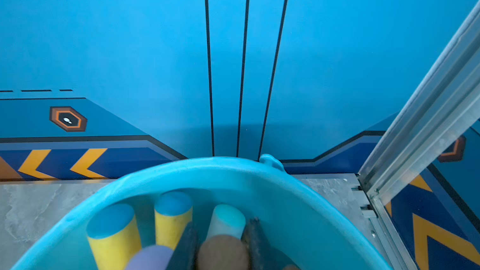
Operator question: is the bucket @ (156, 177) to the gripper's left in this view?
Yes

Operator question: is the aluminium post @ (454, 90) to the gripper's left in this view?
No

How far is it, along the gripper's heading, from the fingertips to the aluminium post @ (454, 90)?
0.154 meters

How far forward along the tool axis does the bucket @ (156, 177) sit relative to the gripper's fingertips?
0.049 meters

